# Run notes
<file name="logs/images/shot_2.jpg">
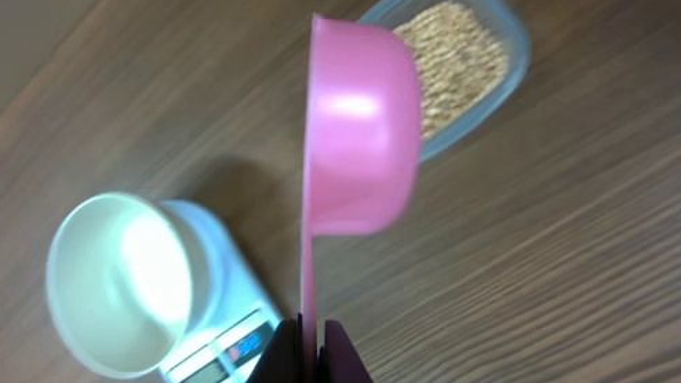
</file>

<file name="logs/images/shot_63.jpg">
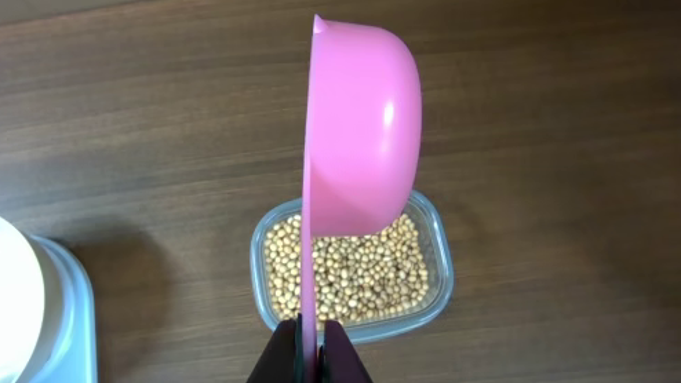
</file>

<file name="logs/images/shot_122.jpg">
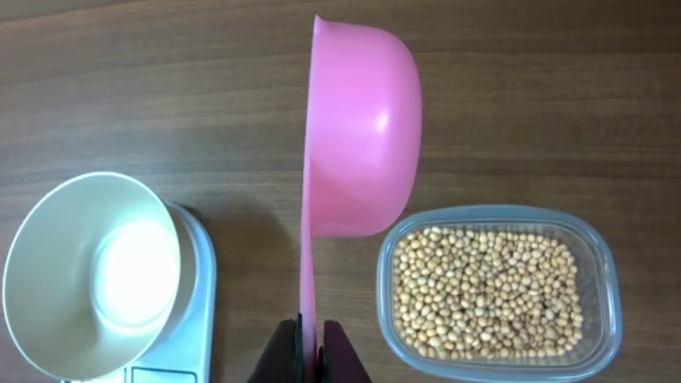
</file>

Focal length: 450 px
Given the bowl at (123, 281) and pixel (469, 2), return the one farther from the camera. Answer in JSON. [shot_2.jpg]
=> {"value": "bowl at (123, 281)"}
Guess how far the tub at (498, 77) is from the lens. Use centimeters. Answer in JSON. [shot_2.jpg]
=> {"value_cm": 35}
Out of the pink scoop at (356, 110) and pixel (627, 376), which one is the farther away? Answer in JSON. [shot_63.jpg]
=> {"value": "pixel (627, 376)"}
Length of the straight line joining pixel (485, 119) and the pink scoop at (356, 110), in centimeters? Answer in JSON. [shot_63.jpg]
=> {"value_cm": 42}
